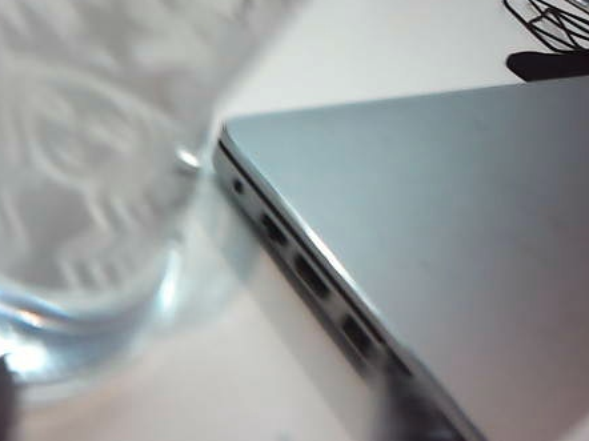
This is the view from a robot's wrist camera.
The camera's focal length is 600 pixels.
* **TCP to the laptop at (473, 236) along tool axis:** 10 centimeters.
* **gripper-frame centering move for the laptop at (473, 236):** Right 8 centimeters and down 5 centimeters.
